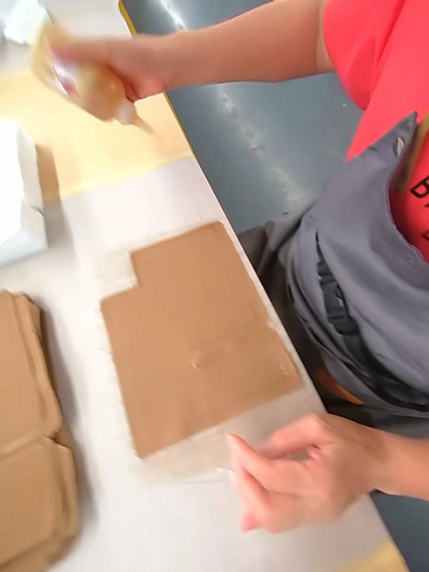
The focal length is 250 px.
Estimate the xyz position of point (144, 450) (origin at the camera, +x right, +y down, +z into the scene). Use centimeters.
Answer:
(-7.1, 16.9, 27.2)

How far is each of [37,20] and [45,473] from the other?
0.924 metres

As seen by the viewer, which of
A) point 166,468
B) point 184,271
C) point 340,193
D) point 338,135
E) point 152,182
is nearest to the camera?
point 340,193

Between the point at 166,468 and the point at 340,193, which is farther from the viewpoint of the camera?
the point at 166,468

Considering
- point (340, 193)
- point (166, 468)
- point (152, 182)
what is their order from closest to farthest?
1. point (340, 193)
2. point (166, 468)
3. point (152, 182)

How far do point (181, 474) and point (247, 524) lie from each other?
0.074 metres

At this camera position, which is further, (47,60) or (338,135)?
(338,135)

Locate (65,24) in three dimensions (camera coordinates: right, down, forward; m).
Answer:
(-0.369, -0.647, 0.608)

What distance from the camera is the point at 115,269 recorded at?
0.352m

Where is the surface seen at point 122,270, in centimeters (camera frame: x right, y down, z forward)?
(-12.7, -2.3, 35.2)

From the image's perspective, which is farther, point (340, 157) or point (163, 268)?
point (340, 157)

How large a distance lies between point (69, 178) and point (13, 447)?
0.376m

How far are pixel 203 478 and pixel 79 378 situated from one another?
0.171 meters

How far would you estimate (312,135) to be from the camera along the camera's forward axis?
4.930ft

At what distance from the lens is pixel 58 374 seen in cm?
29.6

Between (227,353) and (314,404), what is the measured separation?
108 mm

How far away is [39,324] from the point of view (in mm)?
317

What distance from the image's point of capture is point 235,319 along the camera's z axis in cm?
32.3

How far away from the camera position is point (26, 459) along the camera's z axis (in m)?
0.257

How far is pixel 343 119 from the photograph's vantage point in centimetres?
145.5

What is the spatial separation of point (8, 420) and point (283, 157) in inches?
67.94

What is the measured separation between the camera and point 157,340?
0.312 m

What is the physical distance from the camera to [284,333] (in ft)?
1.008
